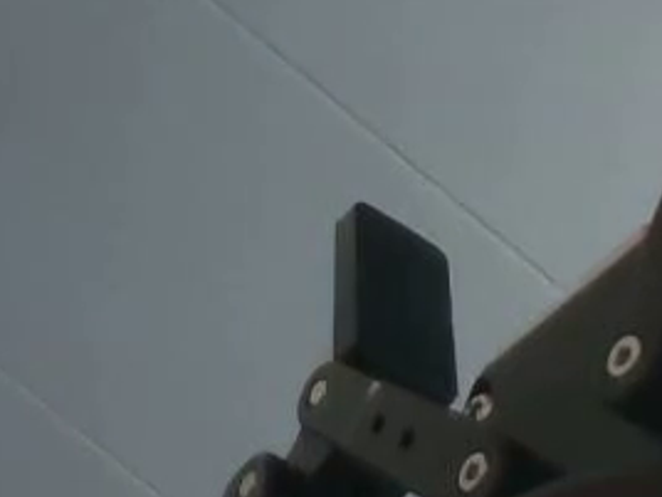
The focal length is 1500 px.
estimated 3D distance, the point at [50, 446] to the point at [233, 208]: 0.29 m.
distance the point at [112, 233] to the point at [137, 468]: 0.23 m.
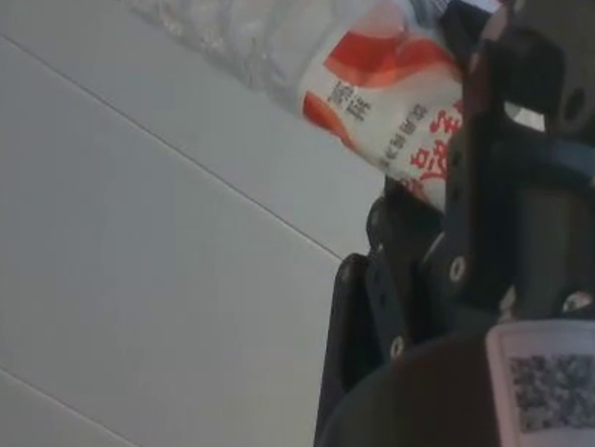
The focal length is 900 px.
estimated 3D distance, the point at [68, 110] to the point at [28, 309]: 0.29 m.
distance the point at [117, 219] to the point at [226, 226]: 0.15 m.
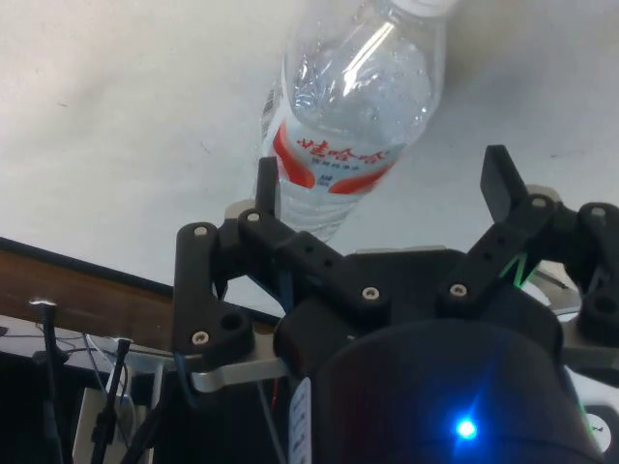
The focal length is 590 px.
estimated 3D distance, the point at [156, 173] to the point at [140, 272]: 0.24 m.
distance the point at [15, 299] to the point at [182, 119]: 0.75 m.
